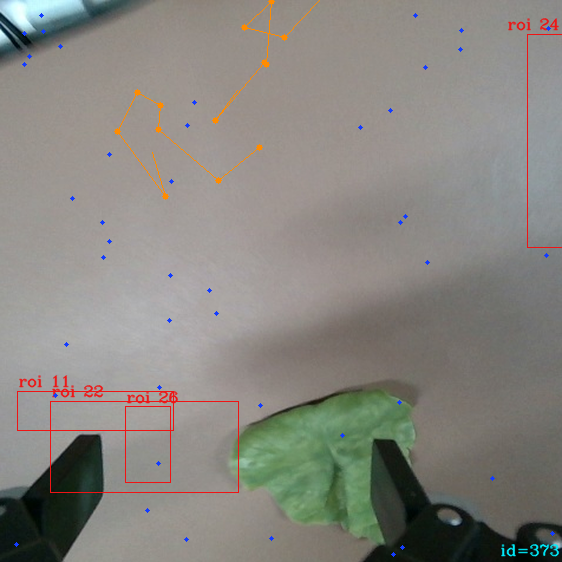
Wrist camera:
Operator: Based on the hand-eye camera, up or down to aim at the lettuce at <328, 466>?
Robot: down
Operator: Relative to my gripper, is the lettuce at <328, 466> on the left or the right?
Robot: right
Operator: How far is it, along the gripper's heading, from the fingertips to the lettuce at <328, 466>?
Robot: 109 millimeters
